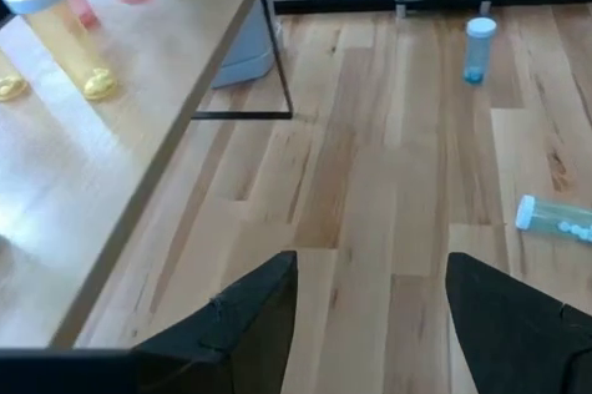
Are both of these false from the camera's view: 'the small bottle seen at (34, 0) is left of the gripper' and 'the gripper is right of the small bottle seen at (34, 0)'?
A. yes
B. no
B. no
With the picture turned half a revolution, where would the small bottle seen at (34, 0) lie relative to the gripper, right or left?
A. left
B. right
B. right
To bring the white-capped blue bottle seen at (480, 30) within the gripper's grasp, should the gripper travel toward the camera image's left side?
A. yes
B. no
B. no
